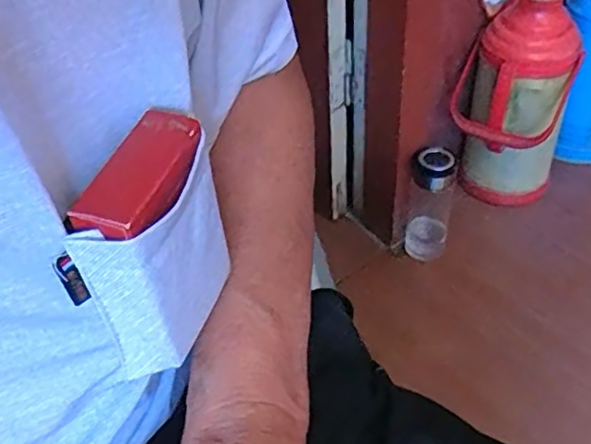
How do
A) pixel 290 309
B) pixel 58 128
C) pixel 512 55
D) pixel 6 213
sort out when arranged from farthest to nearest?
pixel 512 55, pixel 290 309, pixel 58 128, pixel 6 213

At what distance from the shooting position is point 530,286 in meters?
1.00

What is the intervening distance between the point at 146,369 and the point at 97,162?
89mm

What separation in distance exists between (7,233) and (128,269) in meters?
0.04

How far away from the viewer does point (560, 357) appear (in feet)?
2.89

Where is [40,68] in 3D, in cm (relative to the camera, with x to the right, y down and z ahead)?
(-8.6, -5.1, 21.0)

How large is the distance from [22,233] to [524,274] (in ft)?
3.11

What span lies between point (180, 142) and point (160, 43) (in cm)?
3.8

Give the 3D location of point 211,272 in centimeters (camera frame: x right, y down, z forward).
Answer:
(-3.6, 2.2, 26.9)

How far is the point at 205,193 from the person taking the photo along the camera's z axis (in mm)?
244

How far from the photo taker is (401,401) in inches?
14.91

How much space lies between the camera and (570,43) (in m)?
0.93

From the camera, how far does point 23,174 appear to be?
0.19 m

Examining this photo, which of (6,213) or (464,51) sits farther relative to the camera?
(464,51)

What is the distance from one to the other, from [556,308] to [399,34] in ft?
1.59

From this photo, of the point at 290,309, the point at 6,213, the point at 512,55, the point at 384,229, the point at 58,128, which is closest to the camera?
the point at 6,213

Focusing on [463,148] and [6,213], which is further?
[463,148]

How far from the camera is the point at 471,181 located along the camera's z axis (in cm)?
112.0

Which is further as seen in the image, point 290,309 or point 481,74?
point 481,74

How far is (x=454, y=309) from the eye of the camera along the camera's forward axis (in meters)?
1.01

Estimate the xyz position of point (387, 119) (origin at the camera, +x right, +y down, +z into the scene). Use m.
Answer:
(0.134, -0.150, 0.914)

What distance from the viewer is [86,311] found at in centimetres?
23.1

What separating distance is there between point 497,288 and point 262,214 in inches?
29.52
